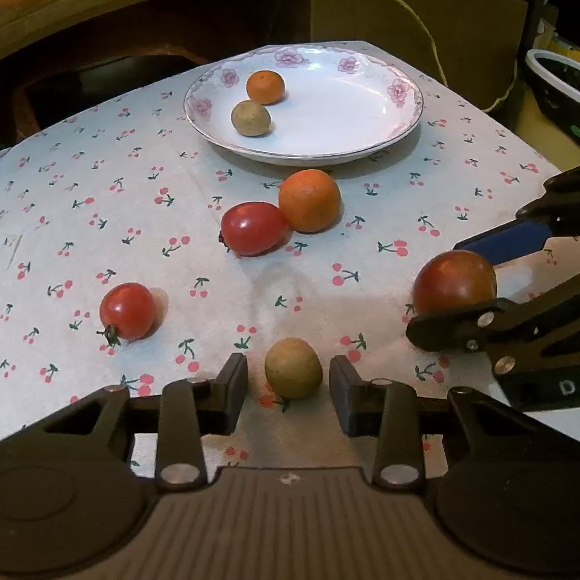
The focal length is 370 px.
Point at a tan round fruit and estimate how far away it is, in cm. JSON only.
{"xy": [292, 367], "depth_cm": 14.4}
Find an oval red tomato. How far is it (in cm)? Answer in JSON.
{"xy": [253, 227], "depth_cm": 19.3}
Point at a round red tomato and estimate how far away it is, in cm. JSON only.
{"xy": [127, 310], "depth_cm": 16.7}
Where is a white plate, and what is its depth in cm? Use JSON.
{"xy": [336, 128], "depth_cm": 26.8}
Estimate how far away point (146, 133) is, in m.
0.288
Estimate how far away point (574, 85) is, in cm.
50.9
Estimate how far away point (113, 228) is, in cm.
22.5
